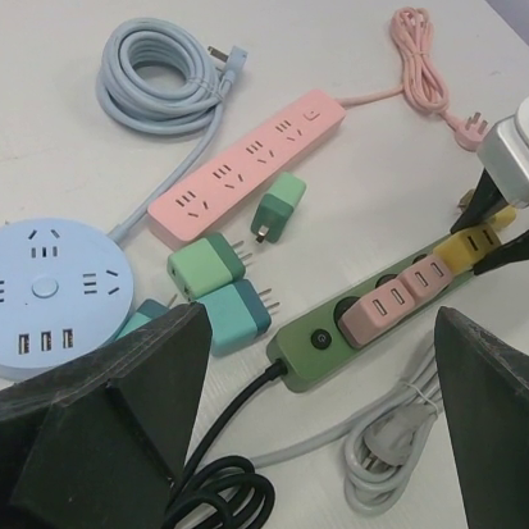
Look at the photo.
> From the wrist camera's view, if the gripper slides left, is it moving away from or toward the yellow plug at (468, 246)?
Away from
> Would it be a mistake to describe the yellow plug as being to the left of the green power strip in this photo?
Yes
